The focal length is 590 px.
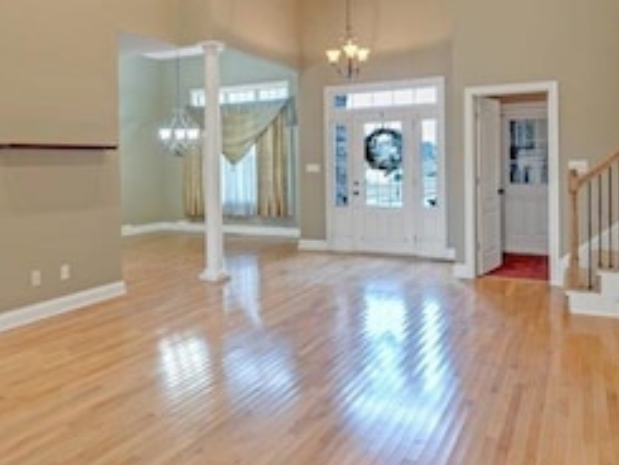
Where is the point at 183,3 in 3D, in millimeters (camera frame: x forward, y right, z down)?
(6679, -1539, -2752)

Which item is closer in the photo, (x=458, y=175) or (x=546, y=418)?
(x=546, y=418)

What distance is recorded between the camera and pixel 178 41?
6737mm

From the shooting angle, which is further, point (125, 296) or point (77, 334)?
point (125, 296)

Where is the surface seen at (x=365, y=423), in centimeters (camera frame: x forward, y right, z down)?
(333, 27, 99)

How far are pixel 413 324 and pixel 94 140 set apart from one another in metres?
3.47

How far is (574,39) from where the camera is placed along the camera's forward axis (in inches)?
249

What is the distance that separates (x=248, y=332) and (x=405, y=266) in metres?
3.44

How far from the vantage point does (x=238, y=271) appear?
7.75 metres

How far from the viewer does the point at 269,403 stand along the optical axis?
3574 mm

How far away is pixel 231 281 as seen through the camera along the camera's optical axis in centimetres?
711

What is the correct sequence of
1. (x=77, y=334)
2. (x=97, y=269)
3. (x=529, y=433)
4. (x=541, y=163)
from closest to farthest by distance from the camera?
(x=529, y=433), (x=77, y=334), (x=97, y=269), (x=541, y=163)

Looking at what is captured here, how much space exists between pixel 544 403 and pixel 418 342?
123 cm

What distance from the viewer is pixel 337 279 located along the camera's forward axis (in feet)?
23.5

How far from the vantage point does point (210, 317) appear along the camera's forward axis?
5.47 meters

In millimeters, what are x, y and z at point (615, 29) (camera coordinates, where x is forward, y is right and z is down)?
(6149, 3087, -2130)

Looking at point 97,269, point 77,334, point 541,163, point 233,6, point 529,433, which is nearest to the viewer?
point 529,433

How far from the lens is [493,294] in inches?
251

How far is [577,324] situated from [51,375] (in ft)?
13.6

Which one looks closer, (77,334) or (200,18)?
(77,334)

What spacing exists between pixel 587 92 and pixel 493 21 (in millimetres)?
1279

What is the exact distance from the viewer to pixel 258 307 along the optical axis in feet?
19.2

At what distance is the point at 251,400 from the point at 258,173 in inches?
301
